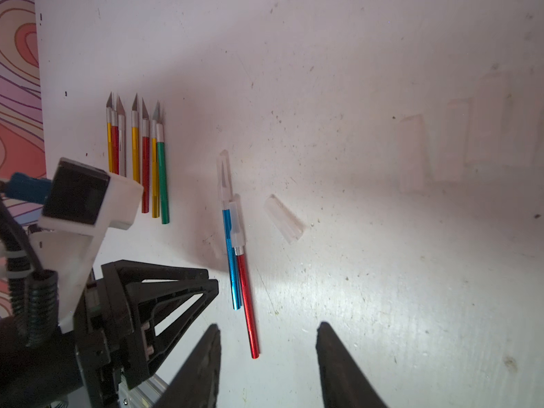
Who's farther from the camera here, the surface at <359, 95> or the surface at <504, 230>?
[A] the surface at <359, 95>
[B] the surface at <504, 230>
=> A
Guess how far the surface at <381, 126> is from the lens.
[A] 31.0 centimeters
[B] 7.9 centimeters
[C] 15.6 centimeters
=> C
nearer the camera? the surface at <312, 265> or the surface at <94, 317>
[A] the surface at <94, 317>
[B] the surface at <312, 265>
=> A
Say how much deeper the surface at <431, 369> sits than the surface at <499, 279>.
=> 2.0 centimeters
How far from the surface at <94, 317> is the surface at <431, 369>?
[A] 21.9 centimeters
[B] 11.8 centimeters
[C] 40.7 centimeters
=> A
